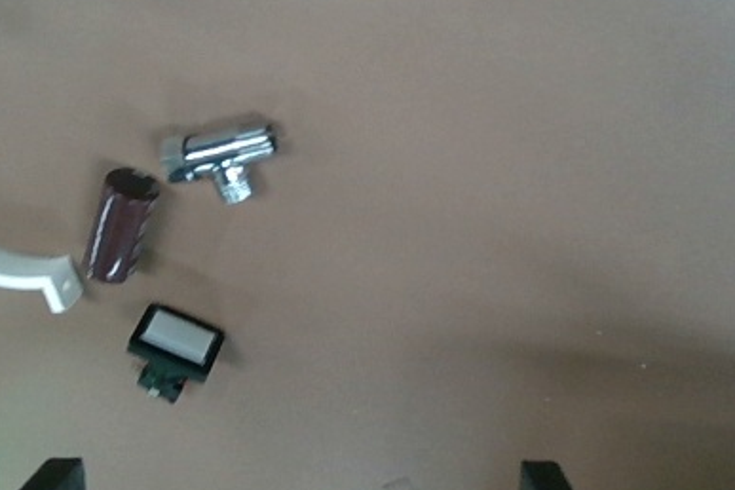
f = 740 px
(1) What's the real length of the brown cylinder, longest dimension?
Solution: 6.7cm
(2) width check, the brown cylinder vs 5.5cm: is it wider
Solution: no
